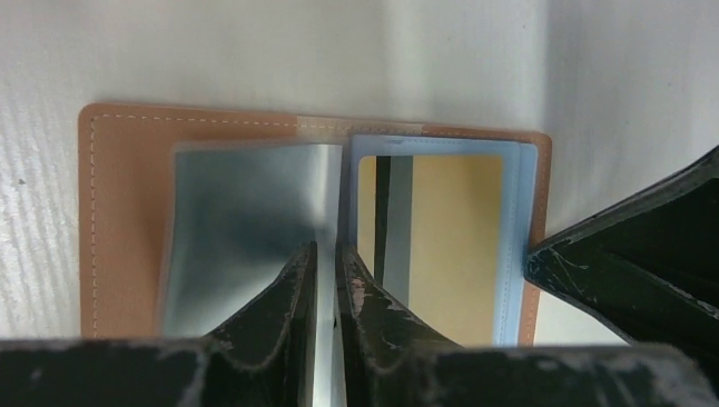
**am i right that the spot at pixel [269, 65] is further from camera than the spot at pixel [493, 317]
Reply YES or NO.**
NO

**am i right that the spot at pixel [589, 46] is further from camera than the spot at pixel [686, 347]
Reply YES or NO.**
YES

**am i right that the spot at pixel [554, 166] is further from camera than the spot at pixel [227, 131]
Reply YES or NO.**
YES

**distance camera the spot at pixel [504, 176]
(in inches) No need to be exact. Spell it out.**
seven inches

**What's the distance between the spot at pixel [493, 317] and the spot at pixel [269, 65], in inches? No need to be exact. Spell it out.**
five inches

